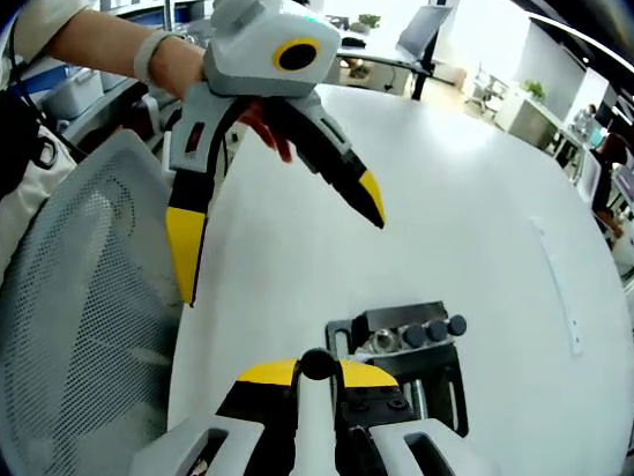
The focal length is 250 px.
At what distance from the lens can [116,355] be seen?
16.1 centimetres

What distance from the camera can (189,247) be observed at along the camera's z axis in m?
0.110

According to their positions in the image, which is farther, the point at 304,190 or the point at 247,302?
the point at 304,190

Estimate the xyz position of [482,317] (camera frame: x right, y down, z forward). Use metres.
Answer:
(0.204, 0.096, 0.241)

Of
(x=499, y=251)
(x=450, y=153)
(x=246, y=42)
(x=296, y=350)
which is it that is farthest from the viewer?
(x=450, y=153)

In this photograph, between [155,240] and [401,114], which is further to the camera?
[401,114]

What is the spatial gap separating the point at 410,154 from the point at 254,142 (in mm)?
281

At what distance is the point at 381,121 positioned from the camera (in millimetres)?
479

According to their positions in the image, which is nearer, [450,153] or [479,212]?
[479,212]

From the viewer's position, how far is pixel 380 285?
25.7cm

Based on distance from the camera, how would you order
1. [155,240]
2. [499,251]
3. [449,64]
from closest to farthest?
[155,240]
[499,251]
[449,64]

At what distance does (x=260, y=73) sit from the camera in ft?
0.382

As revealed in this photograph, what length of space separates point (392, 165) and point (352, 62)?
347.5 centimetres

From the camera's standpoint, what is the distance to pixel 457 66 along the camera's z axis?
10.359 ft

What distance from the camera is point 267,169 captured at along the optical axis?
0.348 meters

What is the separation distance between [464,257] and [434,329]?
0.170 m

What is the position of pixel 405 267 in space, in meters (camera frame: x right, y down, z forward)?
(0.104, 0.034, 0.273)

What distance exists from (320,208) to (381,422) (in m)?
0.273

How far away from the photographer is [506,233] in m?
0.329

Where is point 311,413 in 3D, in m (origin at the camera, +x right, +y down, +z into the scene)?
(-0.004, 0.154, 0.177)

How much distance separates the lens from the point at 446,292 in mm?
257

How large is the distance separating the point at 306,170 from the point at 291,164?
2.6cm

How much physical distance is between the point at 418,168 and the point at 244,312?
1.173 ft
